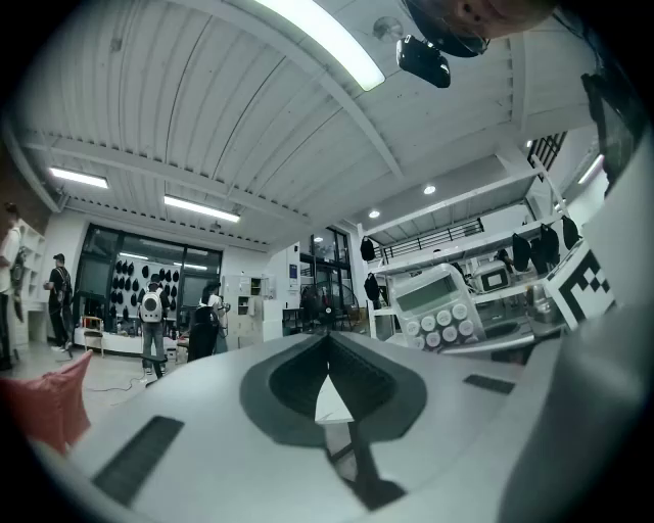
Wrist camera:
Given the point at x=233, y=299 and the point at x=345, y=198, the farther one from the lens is the point at x=233, y=299.
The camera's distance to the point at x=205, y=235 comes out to 3.08 meters.
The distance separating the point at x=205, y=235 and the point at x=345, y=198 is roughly 3.28 meters.
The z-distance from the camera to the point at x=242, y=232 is 3.42 meters.
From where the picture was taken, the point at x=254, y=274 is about 3.75 meters away.
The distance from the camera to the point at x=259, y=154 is 1.59 meters.
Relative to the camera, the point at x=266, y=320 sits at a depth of 3.30 meters.
